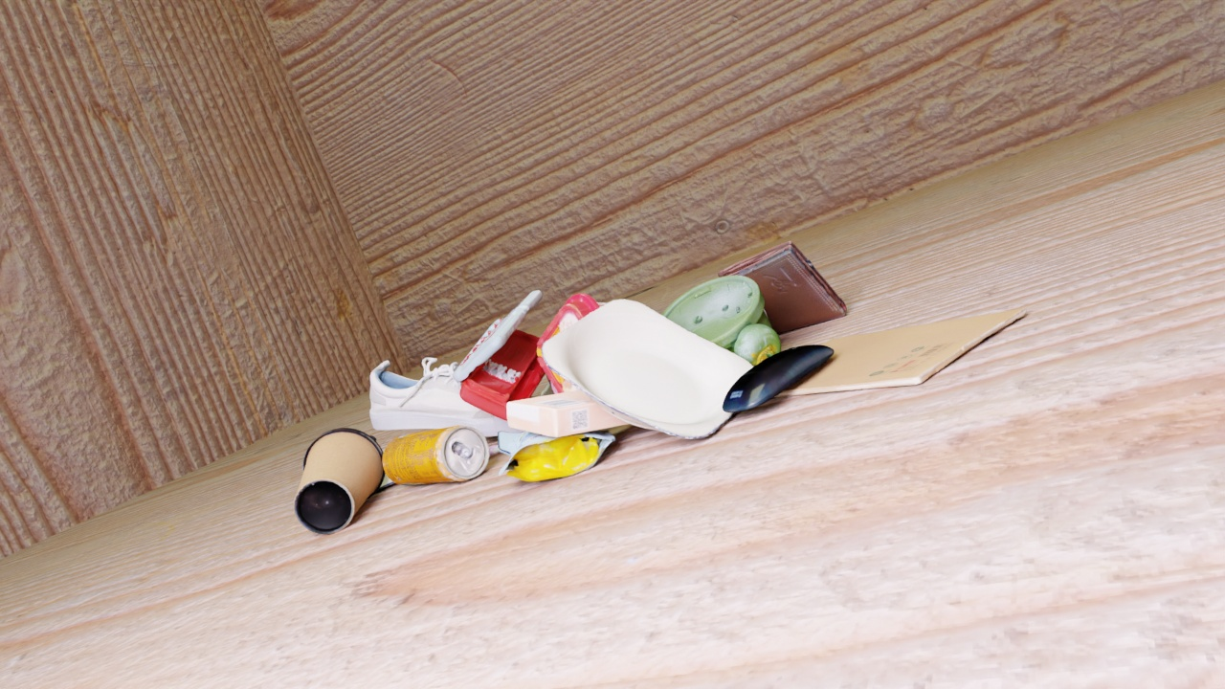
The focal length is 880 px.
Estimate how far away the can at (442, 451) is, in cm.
94.9
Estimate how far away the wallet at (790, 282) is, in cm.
100.5
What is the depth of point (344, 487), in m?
0.916
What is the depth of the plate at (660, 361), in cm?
76.6
